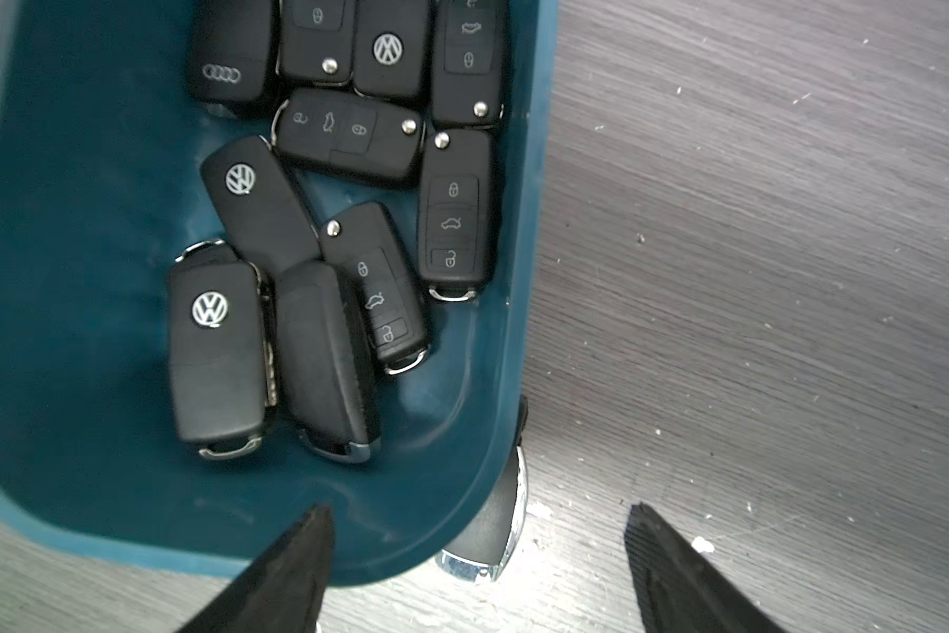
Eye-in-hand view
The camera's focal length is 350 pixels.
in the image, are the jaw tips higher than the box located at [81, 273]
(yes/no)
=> no
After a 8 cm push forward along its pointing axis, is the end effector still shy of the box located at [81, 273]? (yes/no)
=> no
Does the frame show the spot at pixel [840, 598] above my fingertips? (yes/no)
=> no
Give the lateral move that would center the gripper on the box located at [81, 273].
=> left 0.140 m
